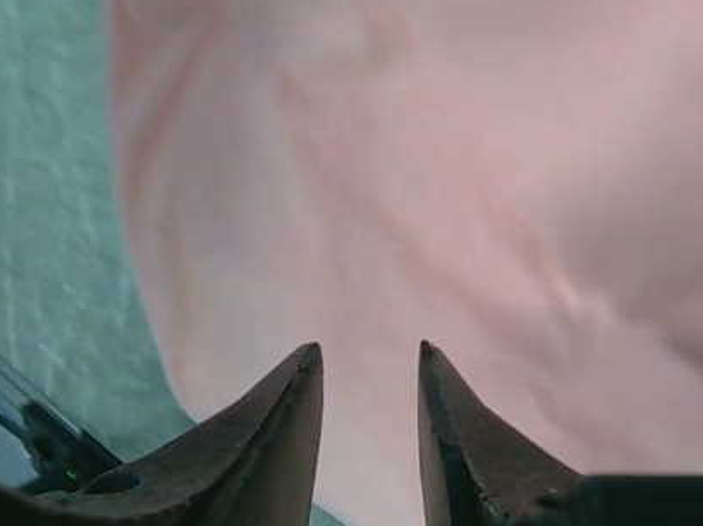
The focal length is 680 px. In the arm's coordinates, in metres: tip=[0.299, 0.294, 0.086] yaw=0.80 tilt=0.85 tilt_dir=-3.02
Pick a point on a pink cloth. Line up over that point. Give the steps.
Pink cloth: at (581, 128)
Spot straight below the gripper: (506, 289)
Error right in the image ≈ 0.018 m
Error up in the image ≈ 0.046 m
Image right, in the arm's axes = (cos(yaw), sin(yaw)) = (cos(0.80), sin(0.80)) = (0.697, 0.717)
Image up, in the arm's axes = (-sin(yaw), cos(yaw)) = (-0.717, 0.697)
Move = error right · image right + error up · image up = 0.018 · (0.697, 0.717) + 0.046 · (-0.717, 0.697) = (-0.020, 0.045) m
Goal = tip + move = (0.299, 0.294) + (-0.020, 0.045) = (0.279, 0.339) m
Length of the move = √((-0.020)² + 0.045²) = 0.049 m
Lined up to begin with (within 0.02 m)? 0.049 ≥ 0.02, so no
